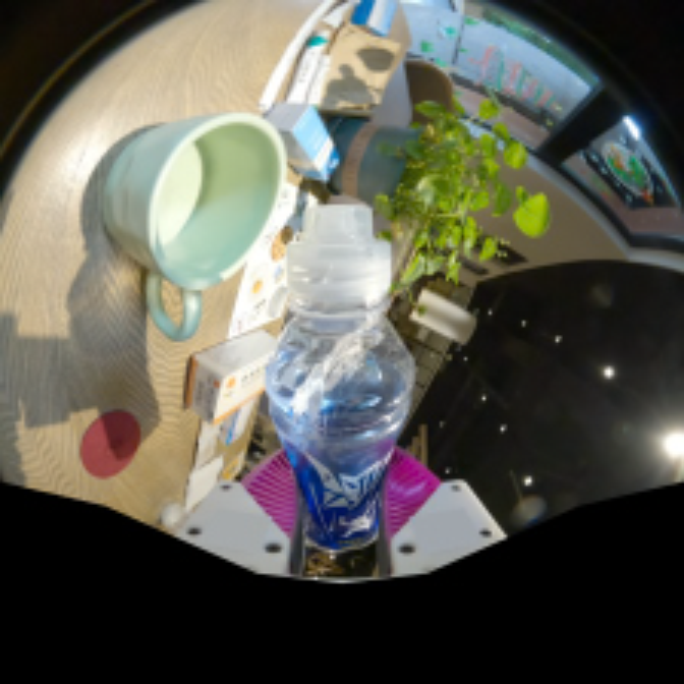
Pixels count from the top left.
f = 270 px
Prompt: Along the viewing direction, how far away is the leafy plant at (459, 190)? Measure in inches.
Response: 10.0 in from the camera.

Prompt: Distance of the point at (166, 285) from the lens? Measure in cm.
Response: Somewhere near 18.9 cm.

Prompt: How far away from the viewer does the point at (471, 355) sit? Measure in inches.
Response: Roughly 186.0 in.

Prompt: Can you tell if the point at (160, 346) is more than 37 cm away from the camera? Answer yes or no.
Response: No.

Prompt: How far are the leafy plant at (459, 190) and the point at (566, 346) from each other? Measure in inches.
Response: The distance is about 119.4 in.

